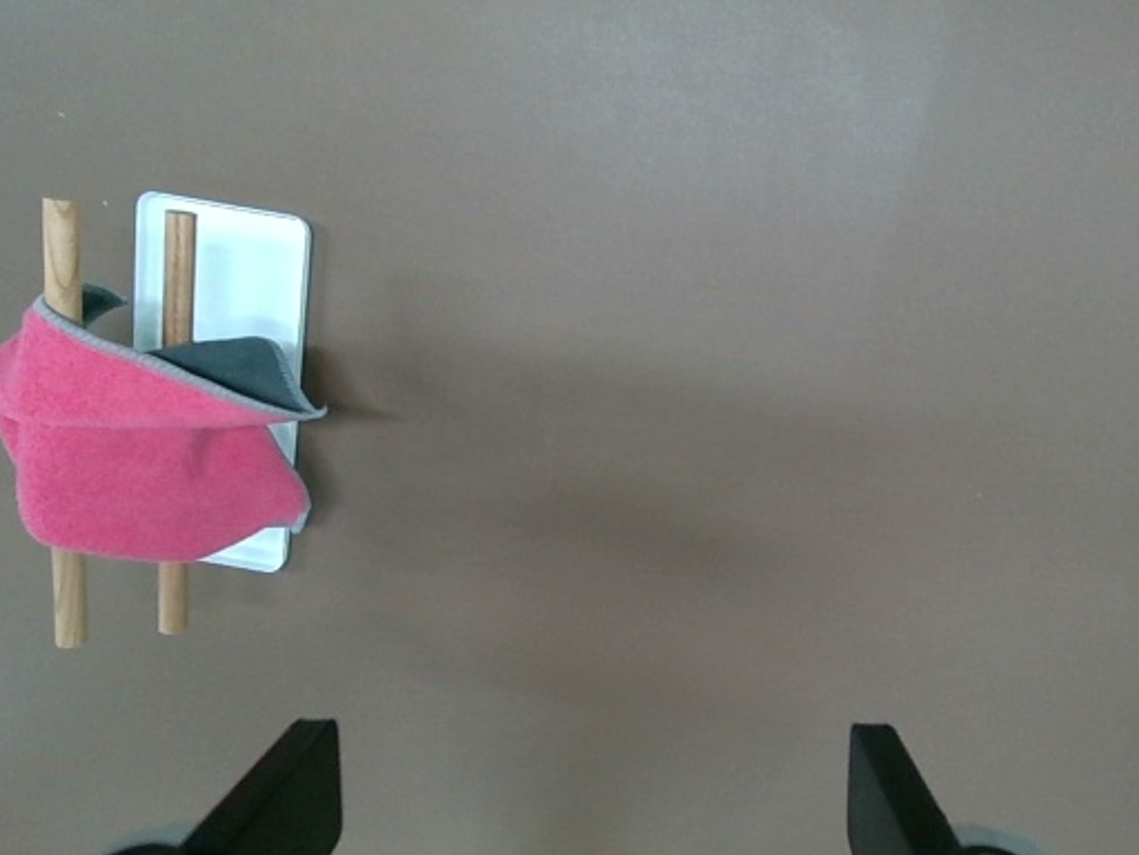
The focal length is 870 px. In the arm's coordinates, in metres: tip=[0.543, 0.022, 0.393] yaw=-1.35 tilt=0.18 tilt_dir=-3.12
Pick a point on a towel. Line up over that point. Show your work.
Towel: pixel (145, 453)
Going straight down, the gripper lands at: (659, 346)
Offset right in the image ≈ -0.269 m
Offset up in the image ≈ -0.032 m
Image right, in the arm's axes = (cos(yaw), sin(yaw)) = (cos(-1.35), sin(-1.35)) = (0.219, -0.976)
Image up, in the arm's axes = (-sin(yaw), cos(yaw)) = (0.976, 0.219)
Move = offset right × image right + offset up × image up = -0.269 × (0.219, -0.976) + (-0.032) × (0.976, 0.219) = (-0.090, 0.256) m
Goal = tip + move = (0.543, 0.022) + (-0.090, 0.256) = (0.453, 0.278) m
Distance to move = √((-0.090)² + 0.256²) = 0.271 m
Lined up before moving (within 0.02 m)? 0.271 ≥ 0.02, so no
